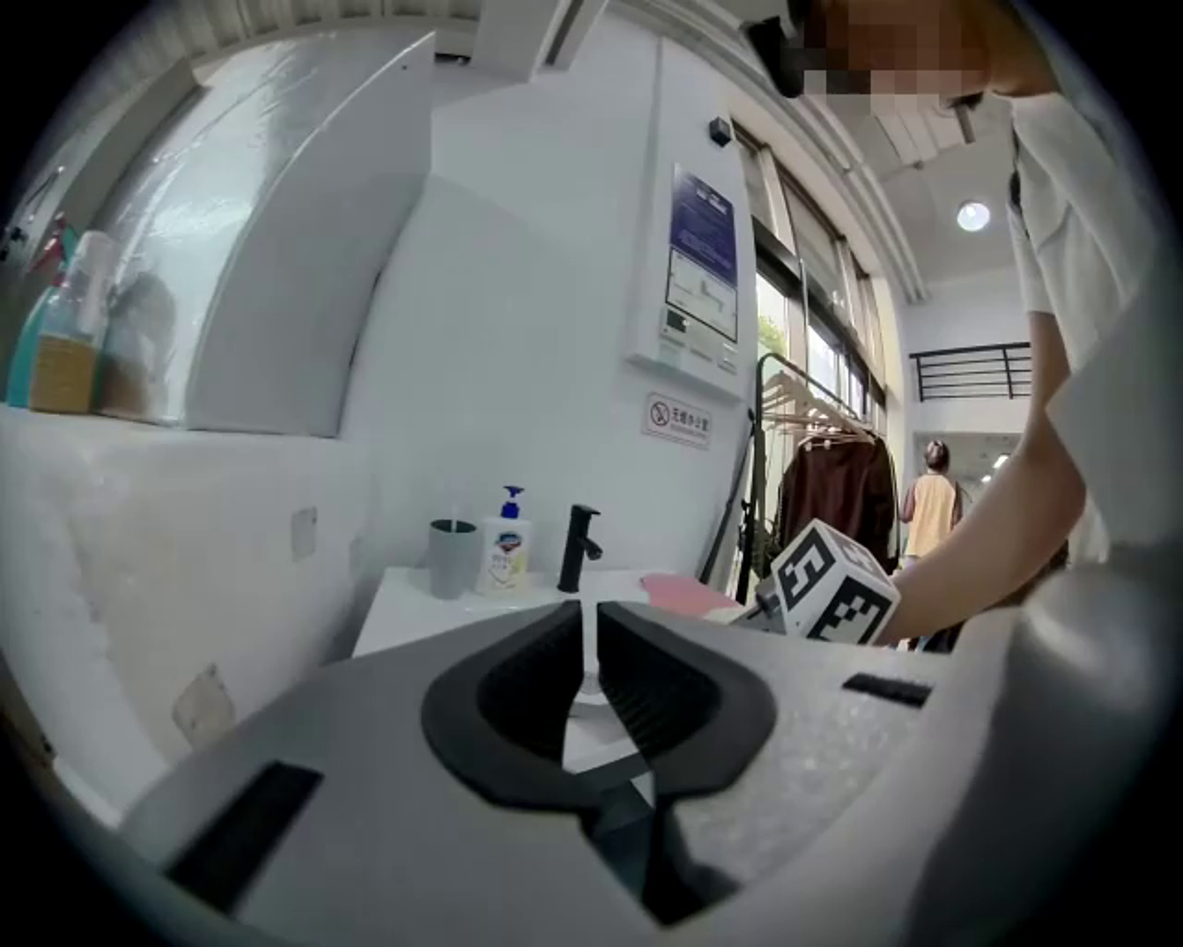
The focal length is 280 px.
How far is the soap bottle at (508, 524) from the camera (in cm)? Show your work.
Physical size ≈ 19.0 cm
Endpoints: (500, 591), (513, 486)
Size in pixels = √((513 - 500)² + (591 - 486)²) = 106 px
Depth = focal length × physical size / size in pixels = 280 × 19.0 / 106 = 50.2 cm
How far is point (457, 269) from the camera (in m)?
0.51
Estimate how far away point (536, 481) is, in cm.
61.8
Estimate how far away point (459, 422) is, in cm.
54.3
